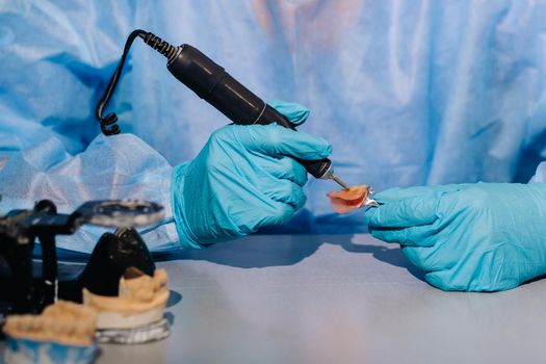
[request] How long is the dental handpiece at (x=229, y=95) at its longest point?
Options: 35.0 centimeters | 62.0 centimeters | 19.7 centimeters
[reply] 19.7 centimeters
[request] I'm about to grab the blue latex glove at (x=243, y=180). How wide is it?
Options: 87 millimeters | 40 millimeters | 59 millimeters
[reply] 87 millimeters
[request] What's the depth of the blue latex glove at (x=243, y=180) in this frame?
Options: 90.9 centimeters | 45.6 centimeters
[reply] 90.9 centimeters
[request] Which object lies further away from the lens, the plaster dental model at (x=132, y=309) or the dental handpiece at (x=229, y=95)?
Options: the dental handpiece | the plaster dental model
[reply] the dental handpiece
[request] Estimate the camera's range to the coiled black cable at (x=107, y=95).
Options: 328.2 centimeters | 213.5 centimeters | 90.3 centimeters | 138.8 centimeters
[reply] 90.3 centimeters
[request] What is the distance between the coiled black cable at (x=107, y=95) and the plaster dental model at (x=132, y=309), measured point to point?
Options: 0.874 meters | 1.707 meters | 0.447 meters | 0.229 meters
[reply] 0.229 meters
